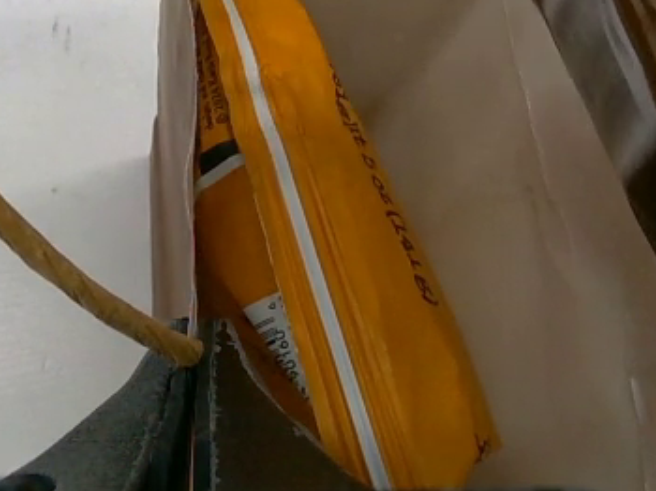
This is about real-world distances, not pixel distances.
Measured point to point, pixel (261, 252) and pixel (355, 349) are 3.0 centimeters apart.
The distance from the camera to pixel (317, 321) comes out to 14.8 centimeters.
Pixel (147, 471) is at a depth of 7.9 centimeters.
Judging by eye, pixel (355, 349) is 14.6 centimeters from the camera.
From the camera's viewpoint, the farther of pixel (120, 171) and pixel (261, 252) is pixel (120, 171).
The distance from the camera to pixel (551, 222) comes out to 21.6 centimeters.
Pixel (68, 313) sits 36.6 centimeters from the camera.
The 3D distance between pixel (551, 222) and pixel (120, 171) comes to 25.3 centimeters.
